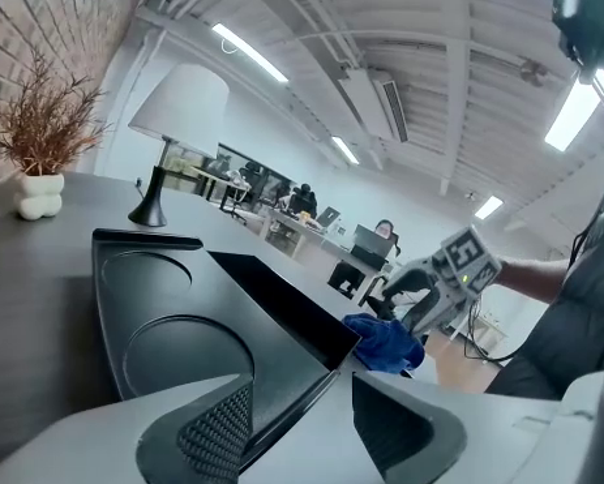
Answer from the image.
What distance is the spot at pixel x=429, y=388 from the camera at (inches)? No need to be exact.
2 inches

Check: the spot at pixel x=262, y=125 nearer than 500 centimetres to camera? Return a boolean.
true

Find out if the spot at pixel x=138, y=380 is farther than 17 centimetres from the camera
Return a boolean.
false

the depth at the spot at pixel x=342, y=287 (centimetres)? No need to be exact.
214 centimetres

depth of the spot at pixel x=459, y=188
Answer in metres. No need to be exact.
3.64 metres

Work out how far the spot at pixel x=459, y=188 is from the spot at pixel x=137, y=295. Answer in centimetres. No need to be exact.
515 centimetres

